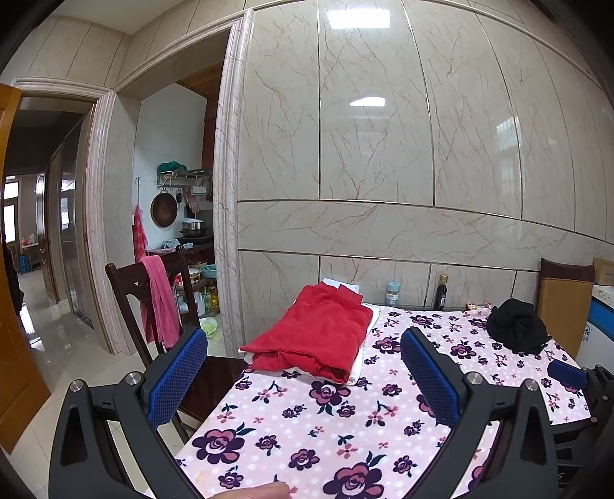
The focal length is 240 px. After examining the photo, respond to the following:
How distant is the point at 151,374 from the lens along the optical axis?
0.237 ft

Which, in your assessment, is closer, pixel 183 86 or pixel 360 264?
pixel 360 264

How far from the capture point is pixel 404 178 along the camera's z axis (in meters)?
0.713

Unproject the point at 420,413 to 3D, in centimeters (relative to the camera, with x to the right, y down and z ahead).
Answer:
(20.4, 26.5, 30.3)

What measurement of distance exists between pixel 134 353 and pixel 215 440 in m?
1.891

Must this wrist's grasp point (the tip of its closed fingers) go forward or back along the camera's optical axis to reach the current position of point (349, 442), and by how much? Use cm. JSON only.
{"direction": "forward", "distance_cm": 13.6}

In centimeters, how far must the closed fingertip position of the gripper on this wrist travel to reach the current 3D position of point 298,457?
26.5

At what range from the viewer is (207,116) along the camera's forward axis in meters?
2.299

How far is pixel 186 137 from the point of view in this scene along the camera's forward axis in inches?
81.84

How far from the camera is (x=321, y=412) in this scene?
33.4cm

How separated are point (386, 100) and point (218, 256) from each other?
902mm

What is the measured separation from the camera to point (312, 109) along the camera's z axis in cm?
74.5

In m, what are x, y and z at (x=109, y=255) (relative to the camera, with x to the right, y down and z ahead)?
(-1.423, -0.025, 1.309)

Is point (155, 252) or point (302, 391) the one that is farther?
point (155, 252)

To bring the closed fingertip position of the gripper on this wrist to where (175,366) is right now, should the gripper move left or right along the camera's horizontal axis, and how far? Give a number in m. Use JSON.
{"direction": "left", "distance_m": 0.054}

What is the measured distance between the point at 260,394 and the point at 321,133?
0.808m

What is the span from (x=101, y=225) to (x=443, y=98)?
6.846 feet

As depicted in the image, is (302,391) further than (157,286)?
No

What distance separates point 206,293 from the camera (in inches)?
89.64

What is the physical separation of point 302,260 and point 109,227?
4.894ft

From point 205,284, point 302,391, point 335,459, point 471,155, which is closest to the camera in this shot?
point 335,459

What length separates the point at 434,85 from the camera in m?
0.593

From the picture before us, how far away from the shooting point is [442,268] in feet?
2.398

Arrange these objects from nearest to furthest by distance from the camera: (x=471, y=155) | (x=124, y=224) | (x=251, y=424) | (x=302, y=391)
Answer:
(x=251, y=424), (x=302, y=391), (x=471, y=155), (x=124, y=224)

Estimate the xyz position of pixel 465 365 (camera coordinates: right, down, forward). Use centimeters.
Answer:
(37.4, 24.4, 40.3)

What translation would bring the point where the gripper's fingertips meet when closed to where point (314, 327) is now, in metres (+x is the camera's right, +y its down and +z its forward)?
(0.028, 0.120, 0.386)

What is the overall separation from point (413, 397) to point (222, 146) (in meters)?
1.020
